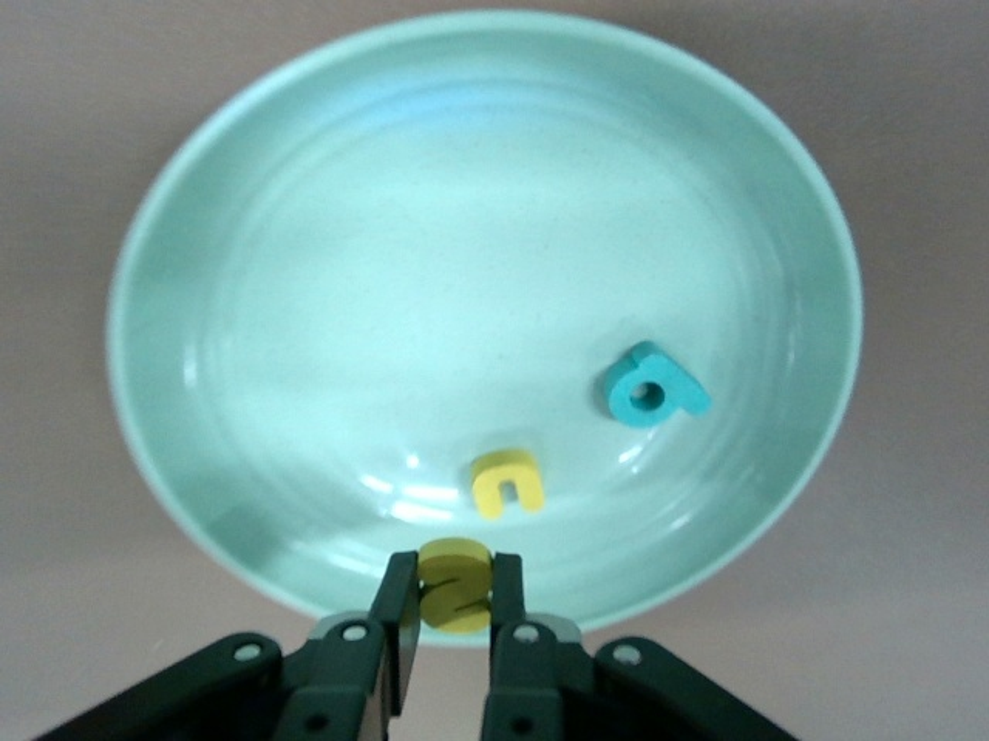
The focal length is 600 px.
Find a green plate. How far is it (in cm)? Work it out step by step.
Pixel: (234, 186)
Endpoints: (109, 298), (859, 336)
Apparent span = √((859 - 109)² + (336 - 298)²) = 751 px
True span ≈ 18.6 cm
Depth = focal length · true span / apparent span = 600 · 18.6 / 751 = 14.9 cm
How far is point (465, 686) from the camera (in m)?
0.276
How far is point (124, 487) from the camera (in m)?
0.201
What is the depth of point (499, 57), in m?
0.126
